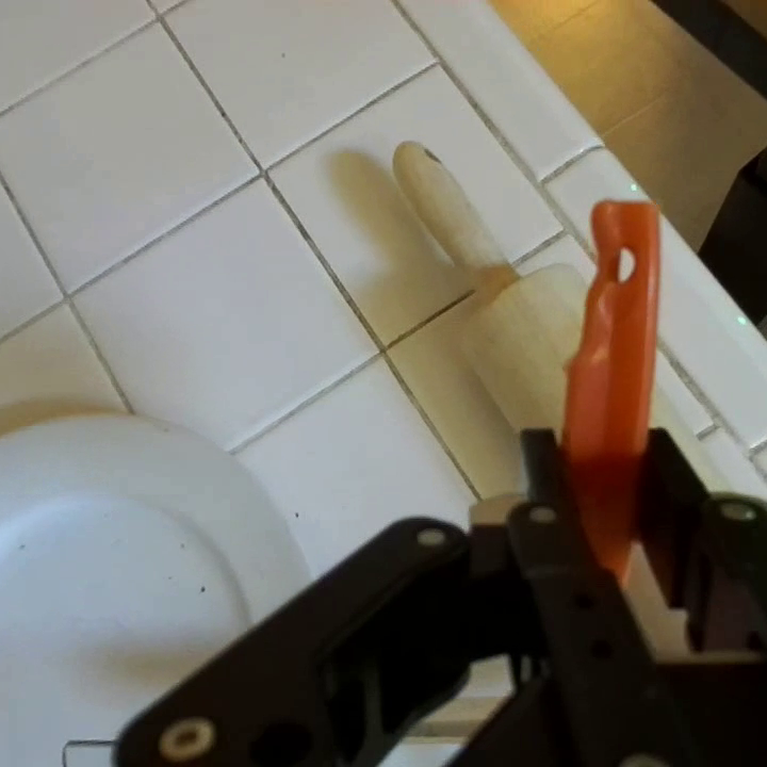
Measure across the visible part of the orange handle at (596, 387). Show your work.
Real size ≈ 1.7 cm
Edges: (566, 384), (650, 393)
Apparent size = √((650 − 566)² + (393 − 384)²) = 84 px
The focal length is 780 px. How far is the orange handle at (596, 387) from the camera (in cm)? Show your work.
Depth = focal length × real size ÷ apparent size = 780 × 1.7 ÷ 84 = 15.8 cm
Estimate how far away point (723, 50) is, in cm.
58.2
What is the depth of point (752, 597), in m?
0.100
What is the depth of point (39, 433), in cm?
34.2
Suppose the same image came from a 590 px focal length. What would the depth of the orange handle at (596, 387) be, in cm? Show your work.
Depth = focal length × real size ÷ apparent size = 590 × 1.7 ÷ 84 = 11.9 cm
